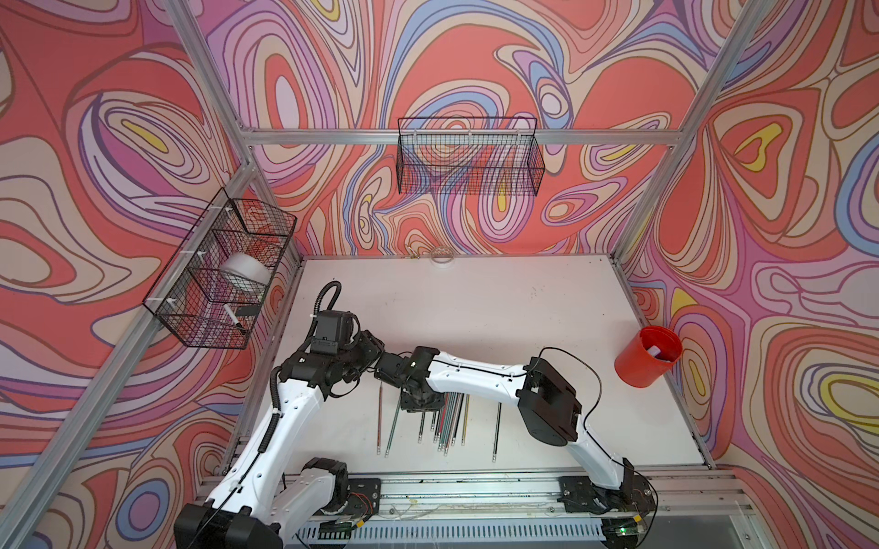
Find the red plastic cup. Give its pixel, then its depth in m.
(653, 351), 0.906 m
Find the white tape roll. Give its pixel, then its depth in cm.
(247, 266), 75.2 cm
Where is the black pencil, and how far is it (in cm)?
(495, 450), 81.4 cm
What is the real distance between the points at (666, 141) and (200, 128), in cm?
117.9
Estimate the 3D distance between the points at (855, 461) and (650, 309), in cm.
57.9
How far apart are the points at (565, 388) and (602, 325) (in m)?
0.593
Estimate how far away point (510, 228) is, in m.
1.178
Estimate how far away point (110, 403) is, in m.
0.532
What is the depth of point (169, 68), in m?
0.690
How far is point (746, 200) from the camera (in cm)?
73.4
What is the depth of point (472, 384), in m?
0.567
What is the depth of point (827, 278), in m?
0.576
